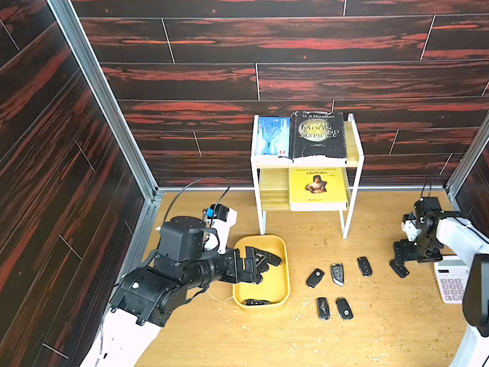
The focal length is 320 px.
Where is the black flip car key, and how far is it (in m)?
(314, 278), 0.981 m
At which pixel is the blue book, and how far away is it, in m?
(276, 143), 0.864 m
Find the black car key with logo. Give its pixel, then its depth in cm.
(344, 308), 91.4 cm
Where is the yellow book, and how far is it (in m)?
(312, 188), 0.967 m
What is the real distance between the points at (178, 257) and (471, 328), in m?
0.52
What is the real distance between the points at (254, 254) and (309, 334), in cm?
41.1
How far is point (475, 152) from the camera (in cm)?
109.7
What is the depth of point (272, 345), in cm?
86.5
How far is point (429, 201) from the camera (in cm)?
81.4
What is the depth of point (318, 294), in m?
0.96
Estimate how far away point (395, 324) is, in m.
0.90
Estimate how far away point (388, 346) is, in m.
0.87
